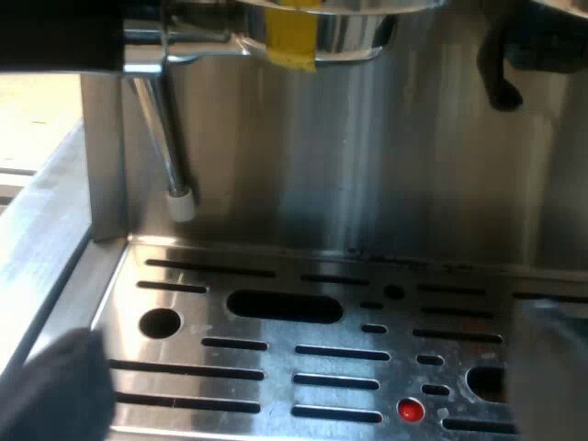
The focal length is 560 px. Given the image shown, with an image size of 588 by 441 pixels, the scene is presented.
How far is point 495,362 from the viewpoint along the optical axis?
253 millimetres

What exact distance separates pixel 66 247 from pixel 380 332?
16.7 cm

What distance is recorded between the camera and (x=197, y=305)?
0.882ft

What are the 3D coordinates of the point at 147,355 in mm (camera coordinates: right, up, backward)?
(-66, -53, -242)

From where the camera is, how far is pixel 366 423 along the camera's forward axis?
0.736 feet

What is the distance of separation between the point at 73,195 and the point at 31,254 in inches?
2.19

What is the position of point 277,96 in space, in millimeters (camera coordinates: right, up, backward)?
(-12, 62, -261)

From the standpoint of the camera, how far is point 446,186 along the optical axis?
0.28m

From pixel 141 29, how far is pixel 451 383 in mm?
183

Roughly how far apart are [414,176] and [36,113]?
397mm

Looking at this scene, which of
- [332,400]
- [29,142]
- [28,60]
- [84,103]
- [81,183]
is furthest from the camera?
[29,142]

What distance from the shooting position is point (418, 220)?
0.964 feet

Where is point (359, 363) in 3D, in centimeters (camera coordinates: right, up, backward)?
(2.5, -5.8, -24.7)

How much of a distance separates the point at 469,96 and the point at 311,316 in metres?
0.13

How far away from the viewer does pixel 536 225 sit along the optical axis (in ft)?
0.95

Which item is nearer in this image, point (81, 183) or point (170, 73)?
point (170, 73)

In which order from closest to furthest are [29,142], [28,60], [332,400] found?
[28,60], [332,400], [29,142]

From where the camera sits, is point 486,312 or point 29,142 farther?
point 29,142

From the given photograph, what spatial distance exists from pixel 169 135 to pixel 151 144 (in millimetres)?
20

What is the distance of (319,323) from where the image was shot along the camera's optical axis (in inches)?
10.41

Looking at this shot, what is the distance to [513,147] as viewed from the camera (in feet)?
0.88

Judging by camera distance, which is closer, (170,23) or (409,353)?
(170,23)

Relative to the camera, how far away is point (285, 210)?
11.66 inches
